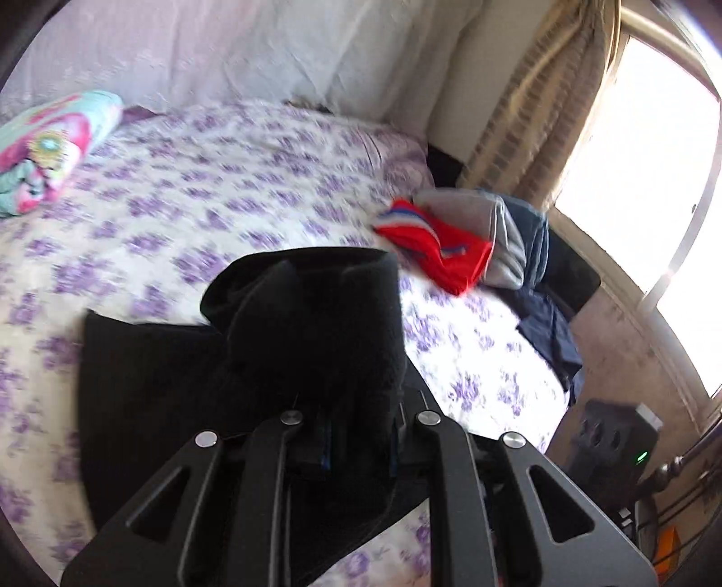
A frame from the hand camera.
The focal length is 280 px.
What's the depth to the point at (488,384)? Round it.
Answer: 0.31 m
Straight-line distance, the point at (585,224) to the point at (444,174)? Round it.
Answer: 0.56 m
The point at (529,179) is it farther from camera than the point at (424,130)?
Answer: no
What's the distance from my viewpoint to the point at (316,189)? Round it.
Answer: 0.54 m
Depth-wise, which is further back, the point at (444,174) or the point at (385,81)?
Answer: the point at (444,174)
Using depth, how far is the point at (424,130) from the point at (488,384)? Round it.
Answer: 0.94 m
Tell me the distance from the viewpoint to the point at (585,224). Round it.
Answer: 0.71 m
